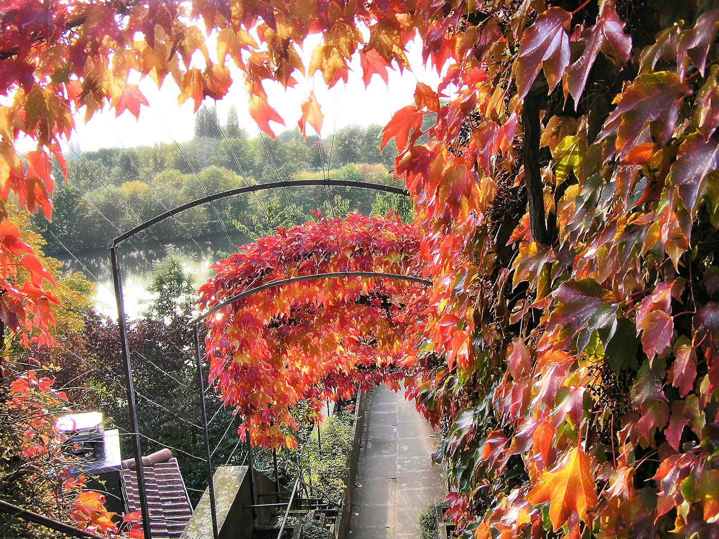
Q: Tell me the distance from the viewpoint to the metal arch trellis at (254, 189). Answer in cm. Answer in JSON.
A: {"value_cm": 473.8}
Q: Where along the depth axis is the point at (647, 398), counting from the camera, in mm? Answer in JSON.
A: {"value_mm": 2900}
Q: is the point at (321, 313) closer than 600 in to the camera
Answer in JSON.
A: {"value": true}
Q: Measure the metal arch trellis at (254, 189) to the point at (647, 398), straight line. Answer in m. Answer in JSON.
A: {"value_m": 2.840}
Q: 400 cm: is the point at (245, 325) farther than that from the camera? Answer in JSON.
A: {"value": true}
